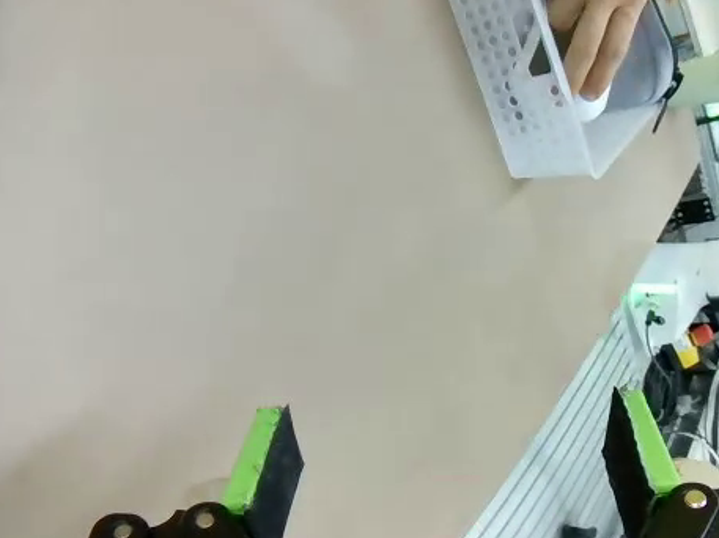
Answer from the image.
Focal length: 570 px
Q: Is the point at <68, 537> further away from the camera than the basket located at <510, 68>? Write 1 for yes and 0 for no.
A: 0
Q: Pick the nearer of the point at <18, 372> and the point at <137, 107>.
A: The point at <18, 372>
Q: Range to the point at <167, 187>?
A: 0.245 m
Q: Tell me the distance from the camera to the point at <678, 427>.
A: 1.051 m
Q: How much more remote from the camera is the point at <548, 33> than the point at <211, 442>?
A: 0.102 m
